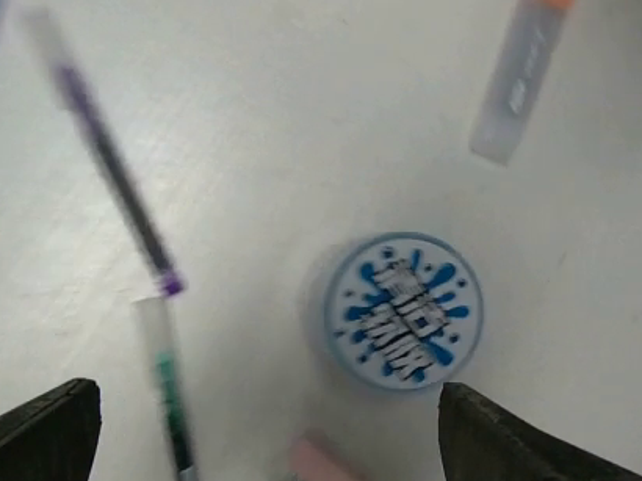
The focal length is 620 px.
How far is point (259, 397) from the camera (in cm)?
30.5
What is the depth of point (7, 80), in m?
0.278
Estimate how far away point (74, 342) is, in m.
0.293
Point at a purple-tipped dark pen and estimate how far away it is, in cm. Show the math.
Position in the image: (43, 25)
Endpoints: (35, 11), (176, 293)
Span in the image = √((176 − 35)² + (293 − 11)²) = 315 px
Physical span ≈ 14.2 cm
Depth = focal length × physical span / span in the image = 620 × 14.2 / 315 = 27.9 cm
